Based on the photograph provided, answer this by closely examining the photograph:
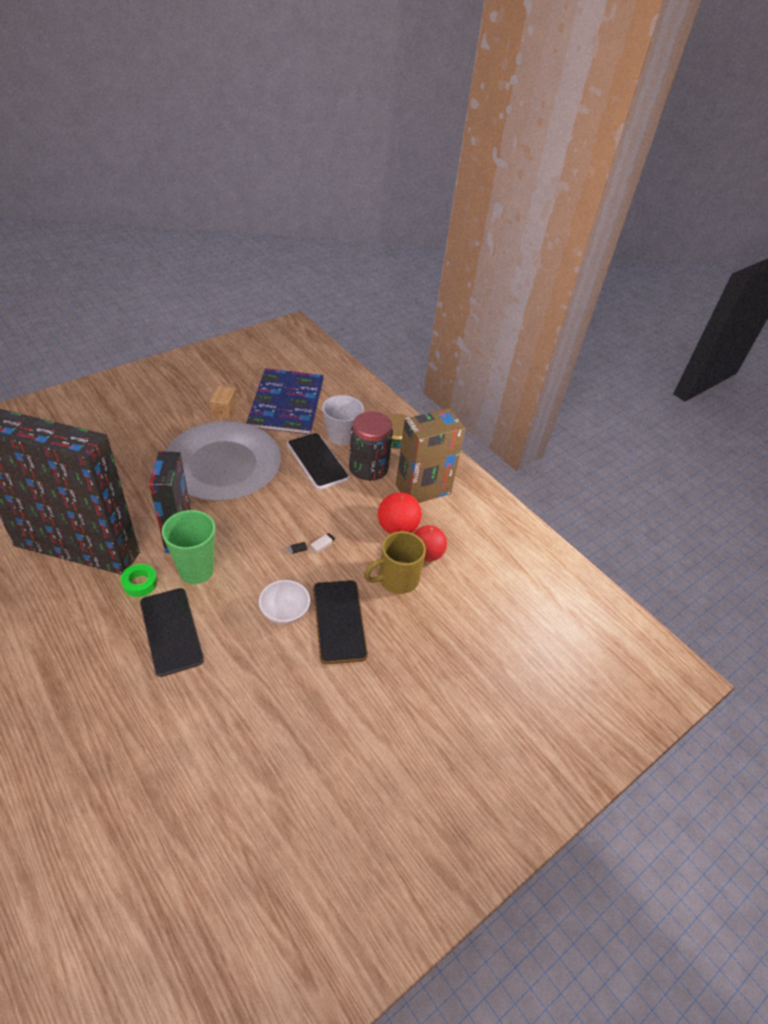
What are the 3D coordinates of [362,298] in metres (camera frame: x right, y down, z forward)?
(-0.101, -1.007, 3.208)

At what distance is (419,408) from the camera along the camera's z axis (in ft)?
8.784

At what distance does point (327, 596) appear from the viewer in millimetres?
1171

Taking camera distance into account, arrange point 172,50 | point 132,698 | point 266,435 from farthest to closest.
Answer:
1. point 172,50
2. point 266,435
3. point 132,698

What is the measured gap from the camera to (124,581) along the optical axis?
1.143m

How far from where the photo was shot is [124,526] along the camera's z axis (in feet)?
3.708

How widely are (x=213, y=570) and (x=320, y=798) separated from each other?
0.438 meters

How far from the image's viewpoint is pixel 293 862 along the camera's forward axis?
2.915 feet

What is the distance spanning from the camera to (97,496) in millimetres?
1032

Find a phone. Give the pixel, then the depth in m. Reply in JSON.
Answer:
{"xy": [318, 461], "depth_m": 1.399}

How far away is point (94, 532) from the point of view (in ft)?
3.617

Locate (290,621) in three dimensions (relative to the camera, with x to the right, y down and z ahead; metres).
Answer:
(-0.152, 0.178, 1.105)

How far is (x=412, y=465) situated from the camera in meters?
1.277

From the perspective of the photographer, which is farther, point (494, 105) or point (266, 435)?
point (494, 105)

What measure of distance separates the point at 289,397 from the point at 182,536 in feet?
1.609

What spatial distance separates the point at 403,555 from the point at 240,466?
0.395 metres

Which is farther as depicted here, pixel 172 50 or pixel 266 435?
pixel 172 50

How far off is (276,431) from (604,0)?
4.068 ft
